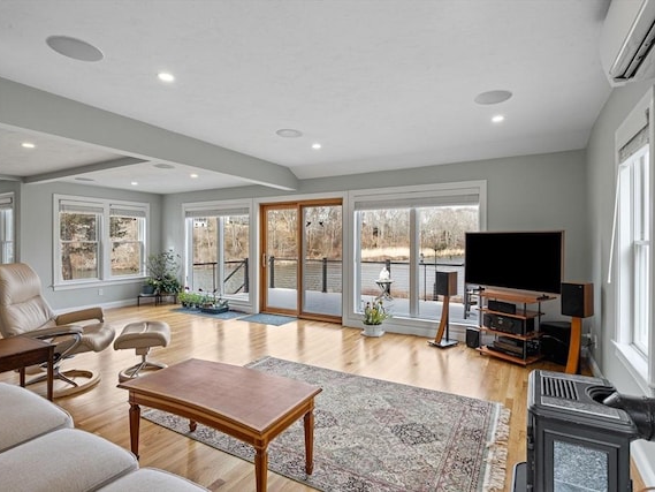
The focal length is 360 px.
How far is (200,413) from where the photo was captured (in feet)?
6.16

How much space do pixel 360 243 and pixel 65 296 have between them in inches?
215

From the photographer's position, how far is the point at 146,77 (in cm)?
254

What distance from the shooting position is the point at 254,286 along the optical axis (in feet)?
21.6

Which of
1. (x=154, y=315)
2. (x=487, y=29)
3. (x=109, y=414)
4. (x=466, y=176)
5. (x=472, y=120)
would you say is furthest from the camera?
(x=154, y=315)

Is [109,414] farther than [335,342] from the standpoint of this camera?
No

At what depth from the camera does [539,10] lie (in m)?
1.75

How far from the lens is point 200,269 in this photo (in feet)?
24.7

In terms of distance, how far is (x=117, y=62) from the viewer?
2.32m

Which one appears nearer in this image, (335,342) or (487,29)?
(487,29)

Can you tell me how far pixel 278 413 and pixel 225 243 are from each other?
5.74 meters

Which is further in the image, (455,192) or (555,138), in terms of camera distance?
(455,192)

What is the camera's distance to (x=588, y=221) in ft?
12.6

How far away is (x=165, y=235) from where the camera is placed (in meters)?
8.04

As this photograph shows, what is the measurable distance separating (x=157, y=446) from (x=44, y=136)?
8.17 ft

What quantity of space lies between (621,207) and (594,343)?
1664 mm

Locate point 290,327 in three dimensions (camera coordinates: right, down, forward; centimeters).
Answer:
(-56, 124, 550)

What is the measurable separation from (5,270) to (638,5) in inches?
192

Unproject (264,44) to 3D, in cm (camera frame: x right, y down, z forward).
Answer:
(-36, -116, 209)

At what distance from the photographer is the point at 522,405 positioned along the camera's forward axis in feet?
9.30

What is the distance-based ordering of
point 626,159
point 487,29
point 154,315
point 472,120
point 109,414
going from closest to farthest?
1. point 487,29
2. point 626,159
3. point 109,414
4. point 472,120
5. point 154,315

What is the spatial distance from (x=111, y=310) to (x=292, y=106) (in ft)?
19.7

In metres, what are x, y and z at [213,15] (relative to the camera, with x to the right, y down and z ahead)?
(-0.57, -1.15, 1.82)
